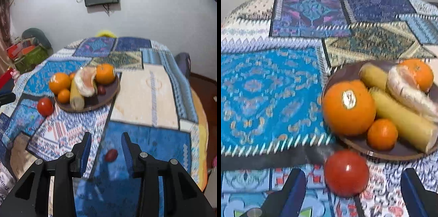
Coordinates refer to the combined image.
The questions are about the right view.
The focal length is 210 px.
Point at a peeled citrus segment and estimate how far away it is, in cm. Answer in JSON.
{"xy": [417, 99], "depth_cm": 24.3}
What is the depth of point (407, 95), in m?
0.248
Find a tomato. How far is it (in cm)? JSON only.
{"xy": [346, 176], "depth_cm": 20.5}
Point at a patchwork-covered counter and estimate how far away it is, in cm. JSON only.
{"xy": [258, 94], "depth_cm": 30.3}
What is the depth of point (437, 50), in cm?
47.0
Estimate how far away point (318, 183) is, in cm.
22.9
